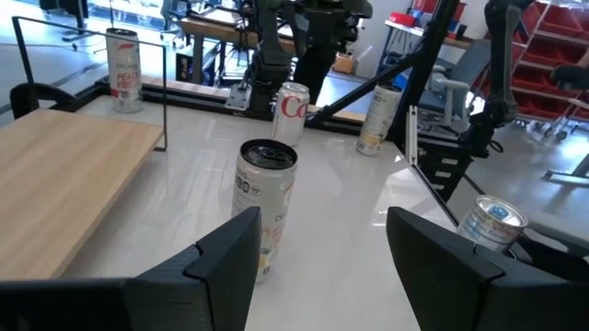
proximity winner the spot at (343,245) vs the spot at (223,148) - the spot at (343,245)
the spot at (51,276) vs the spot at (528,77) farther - the spot at (528,77)
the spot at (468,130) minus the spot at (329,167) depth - 255mm
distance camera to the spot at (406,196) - 588mm
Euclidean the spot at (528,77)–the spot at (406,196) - 4585mm
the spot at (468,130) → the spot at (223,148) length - 717mm
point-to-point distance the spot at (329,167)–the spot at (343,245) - 215mm
